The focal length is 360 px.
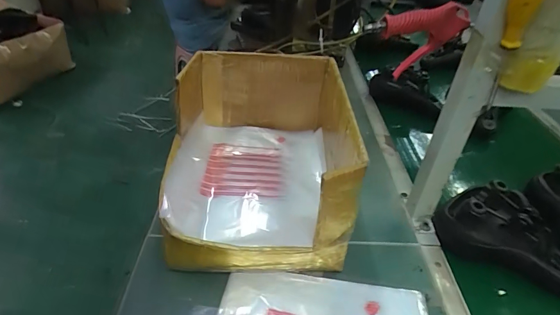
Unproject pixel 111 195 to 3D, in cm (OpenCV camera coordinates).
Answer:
(-76.8, 17.6, 163.9)

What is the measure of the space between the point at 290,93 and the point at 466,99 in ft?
1.323

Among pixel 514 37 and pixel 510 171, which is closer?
pixel 514 37

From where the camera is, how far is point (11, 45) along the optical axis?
1.753 meters

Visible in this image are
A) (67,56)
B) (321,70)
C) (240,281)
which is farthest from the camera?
(67,56)

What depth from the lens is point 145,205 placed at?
1575 mm

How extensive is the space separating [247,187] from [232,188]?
0.098 ft

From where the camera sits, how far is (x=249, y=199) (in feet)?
2.284

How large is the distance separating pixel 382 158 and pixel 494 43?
409 mm

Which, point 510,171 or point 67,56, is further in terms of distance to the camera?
point 67,56

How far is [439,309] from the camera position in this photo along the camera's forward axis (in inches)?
21.74

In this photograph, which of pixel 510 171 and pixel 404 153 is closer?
pixel 404 153

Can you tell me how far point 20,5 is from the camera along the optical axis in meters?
2.111

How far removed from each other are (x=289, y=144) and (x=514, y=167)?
0.670 m

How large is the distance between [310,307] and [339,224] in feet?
0.478

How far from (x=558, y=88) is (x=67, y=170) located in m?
1.891

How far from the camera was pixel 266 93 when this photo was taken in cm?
83.2

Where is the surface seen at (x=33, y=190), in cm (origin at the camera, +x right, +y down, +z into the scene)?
(-111.6, 15.1, 162.9)

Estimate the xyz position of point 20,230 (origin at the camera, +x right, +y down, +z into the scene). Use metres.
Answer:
(-1.088, 0.306, 1.508)

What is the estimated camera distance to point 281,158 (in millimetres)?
809

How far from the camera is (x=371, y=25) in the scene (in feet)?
1.576

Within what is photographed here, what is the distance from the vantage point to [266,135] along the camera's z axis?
0.851 meters

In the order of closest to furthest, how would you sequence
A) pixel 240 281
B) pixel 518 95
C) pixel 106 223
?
pixel 518 95
pixel 240 281
pixel 106 223
